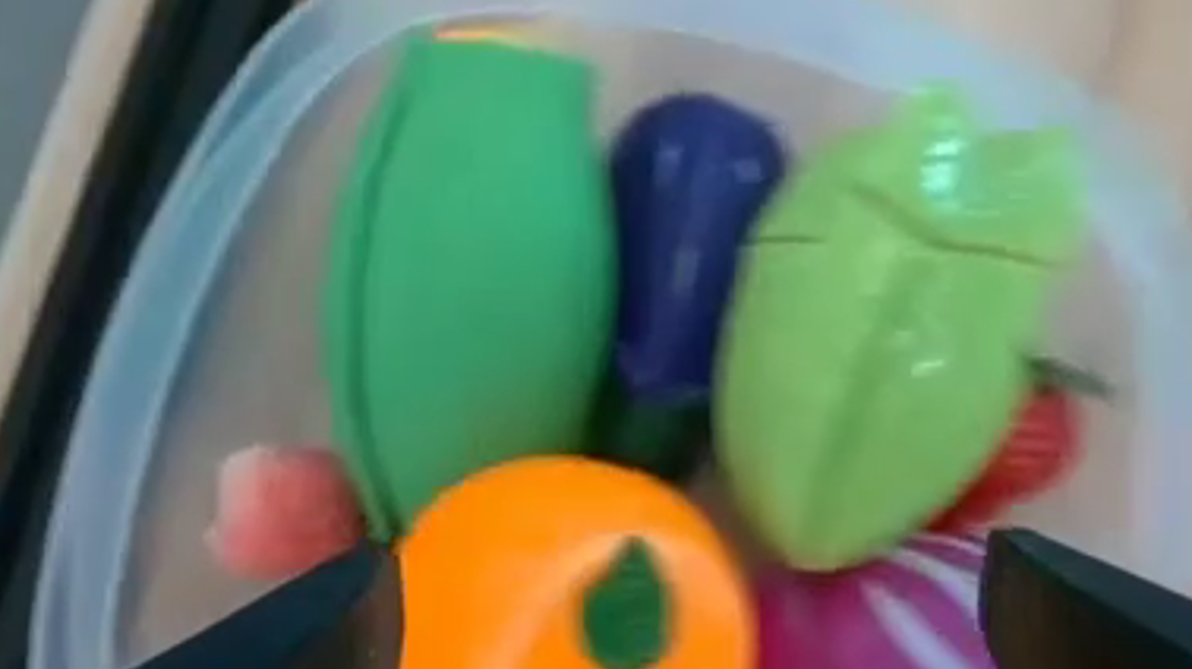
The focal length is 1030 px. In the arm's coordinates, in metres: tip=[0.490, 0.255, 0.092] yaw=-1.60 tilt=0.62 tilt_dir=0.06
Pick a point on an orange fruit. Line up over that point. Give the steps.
Orange fruit: at (569, 648)
Spot straight below the gripper: (685, 596)
Error right in the image ≈ -0.015 m
Error up in the image ≈ -0.006 m
Image right, in the arm's axes = (cos(yaw), sin(yaw)) = (cos(-1.60), sin(-1.60)) = (-0.029, -1.000)
Image up, in the arm's axes = (-sin(yaw), cos(yaw)) = (1.000, -0.029)
Move = error right * image right + error up * image up = -0.015 * (-0.029, -1.000) + (-0.006) * (1.000, -0.029) = (-0.006, 0.015) m
New position = tip + move = (0.490, 0.255) + (-0.006, 0.015) = (0.484, 0.270) m
Length of the move = sqrt((-0.006)^2 + 0.015^2) = 0.016 m
Lined up before the move (within 0.02 m)? 0.016 < 0.02, so yes
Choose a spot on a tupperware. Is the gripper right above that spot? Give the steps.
Tupperware: at (206, 266)
Spot straight below the gripper: (685, 596)
Error right in the image ≈ -0.086 m
Error up in the image ≈ 0.064 m
Image right, in the arm's axes = (cos(yaw), sin(yaw)) = (cos(-1.60), sin(-1.60)) = (-0.029, -1.000)
Image up, in the arm's axes = (-sin(yaw), cos(yaw)) = (1.000, -0.029)
Move = error right * image right + error up * image up = -0.086 * (-0.029, -1.000) + 0.064 * (1.000, -0.029) = (0.066, 0.084) m
New position = tip + move = (0.490, 0.255) + (0.066, 0.084) = (0.556, 0.339) m
Length of the move = sqrt(0.066^2 + 0.084^2) = 0.107 m
Lined up (within 0.02 m)? 0.107 >= 0.02, so no
